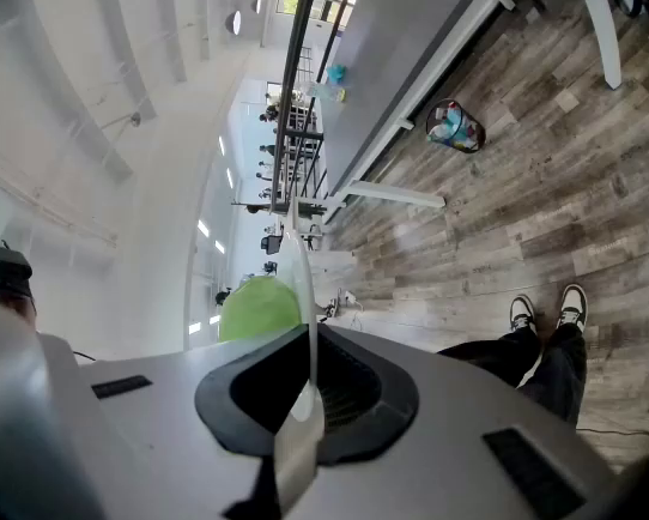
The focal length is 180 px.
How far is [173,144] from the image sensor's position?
2.164 metres

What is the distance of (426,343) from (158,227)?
11.210ft

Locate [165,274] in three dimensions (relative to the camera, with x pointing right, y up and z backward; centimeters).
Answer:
(-227.6, -27.5, -208.4)

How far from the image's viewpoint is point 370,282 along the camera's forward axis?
1.700 metres

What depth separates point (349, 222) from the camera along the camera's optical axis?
2.149m

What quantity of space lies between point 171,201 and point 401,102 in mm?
3256

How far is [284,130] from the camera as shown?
1.196 metres

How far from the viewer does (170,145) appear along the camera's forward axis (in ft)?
7.011

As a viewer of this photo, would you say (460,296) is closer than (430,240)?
Yes

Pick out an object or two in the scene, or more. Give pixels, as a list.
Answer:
- cabbage [255, 309]

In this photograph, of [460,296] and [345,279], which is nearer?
[460,296]

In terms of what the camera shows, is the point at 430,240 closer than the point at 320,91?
No

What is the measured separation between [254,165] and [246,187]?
0.632 metres

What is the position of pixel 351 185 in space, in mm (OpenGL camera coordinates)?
(116, 312, -714)

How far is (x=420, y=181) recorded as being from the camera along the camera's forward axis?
3.447 feet

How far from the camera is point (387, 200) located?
141.9 cm

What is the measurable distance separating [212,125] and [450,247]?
434.6 cm

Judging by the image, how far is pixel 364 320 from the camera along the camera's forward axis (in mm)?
1776
